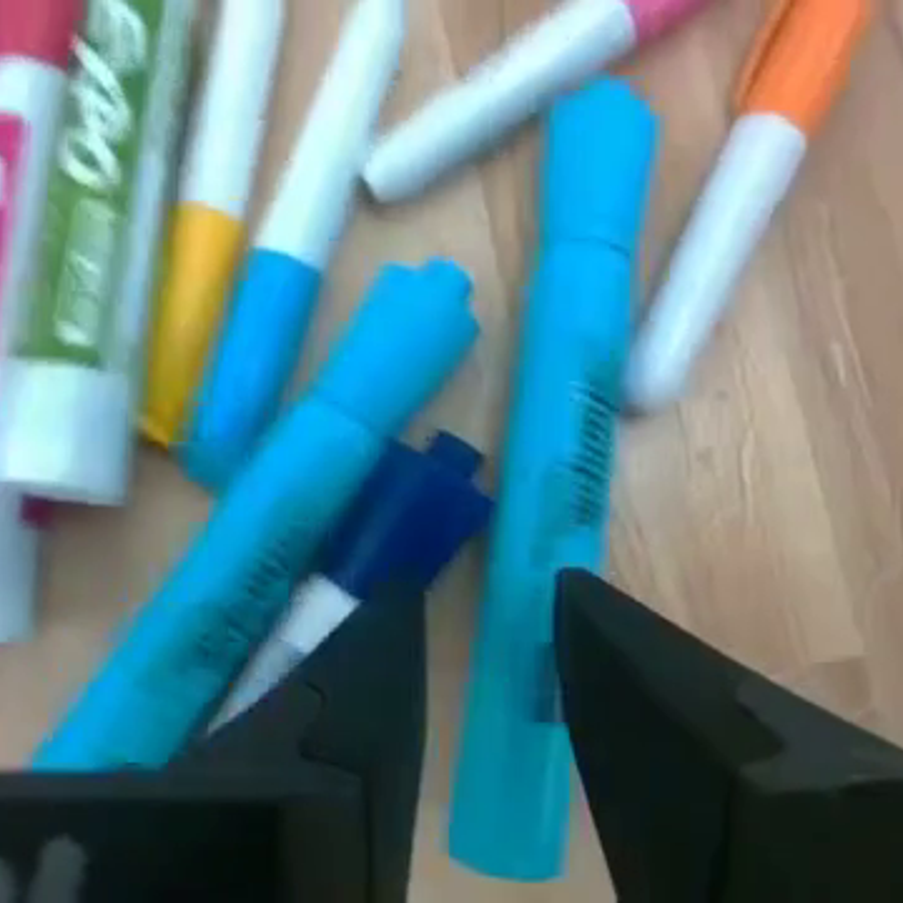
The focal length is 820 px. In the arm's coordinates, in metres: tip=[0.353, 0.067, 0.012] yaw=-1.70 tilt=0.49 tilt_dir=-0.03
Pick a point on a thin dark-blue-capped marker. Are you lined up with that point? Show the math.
Thin dark-blue-capped marker: at (410, 522)
Where the gripper would land: (489, 593)
Error right in the picture ≈ -0.011 m
Error up in the picture ≈ 0.010 m
Picture right, in the arm's axes = (cos(yaw), sin(yaw)) = (cos(-1.70), sin(-1.70)) = (-0.129, -0.992)
Picture up, in the arm's axes = (-sin(yaw), cos(yaw)) = (0.992, -0.129)
Move = error right × picture right + error up × picture up = -0.011 × (-0.129, -0.992) + 0.010 × (0.992, -0.129) = (0.011, 0.010) m
New position = tip + move = (0.353, 0.067) + (0.011, 0.010) = (0.364, 0.077) m
Distance to move = √(0.011² + 0.010²) = 0.015 m
Lined up (within 0.02 m)? 0.015 < 0.02, so yes
